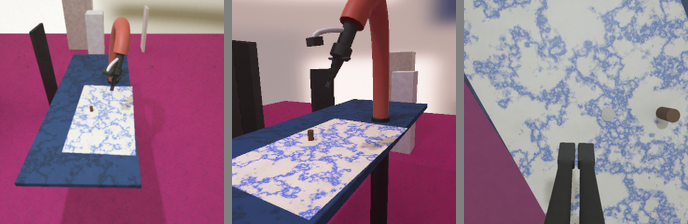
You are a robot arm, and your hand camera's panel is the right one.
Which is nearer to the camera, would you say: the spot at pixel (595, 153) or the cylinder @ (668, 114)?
The cylinder @ (668, 114) is closer.

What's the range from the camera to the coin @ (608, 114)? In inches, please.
Close to 12.6 in.

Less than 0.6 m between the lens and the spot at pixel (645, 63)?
yes

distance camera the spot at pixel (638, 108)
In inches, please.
Somewhere near 12.6 in.

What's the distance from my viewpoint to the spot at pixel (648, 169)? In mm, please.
About 333 mm from the camera.

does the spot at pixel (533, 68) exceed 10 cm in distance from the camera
yes

